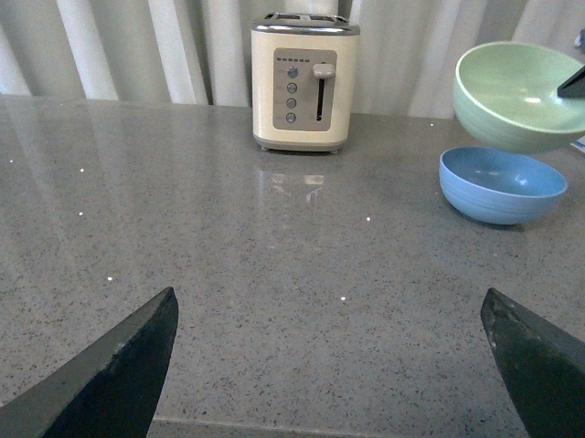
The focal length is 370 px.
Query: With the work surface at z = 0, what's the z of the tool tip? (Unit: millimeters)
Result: I'd estimate 146 millimeters.
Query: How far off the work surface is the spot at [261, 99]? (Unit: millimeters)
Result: It's 88 millimeters up.
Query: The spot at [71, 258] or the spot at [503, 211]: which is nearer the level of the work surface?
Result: It's the spot at [71, 258].
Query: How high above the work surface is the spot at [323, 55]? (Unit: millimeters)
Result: It's 150 millimeters up.
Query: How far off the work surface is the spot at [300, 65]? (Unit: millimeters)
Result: It's 138 millimeters up.
